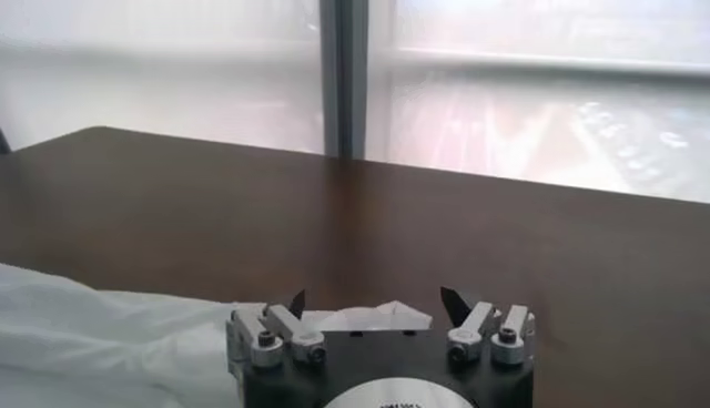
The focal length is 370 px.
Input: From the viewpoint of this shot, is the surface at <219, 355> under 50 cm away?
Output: yes
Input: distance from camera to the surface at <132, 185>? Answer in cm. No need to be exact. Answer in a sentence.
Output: The surface at <132, 185> sits 58 cm from the camera.
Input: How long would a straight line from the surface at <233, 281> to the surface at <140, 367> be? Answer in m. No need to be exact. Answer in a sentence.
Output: The actual distance between the surface at <233, 281> and the surface at <140, 367> is close to 0.13 m.
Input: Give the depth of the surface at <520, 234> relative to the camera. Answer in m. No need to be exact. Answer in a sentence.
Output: The estimated depth of the surface at <520, 234> from the camera is 0.47 m.
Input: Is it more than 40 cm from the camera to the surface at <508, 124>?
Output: yes
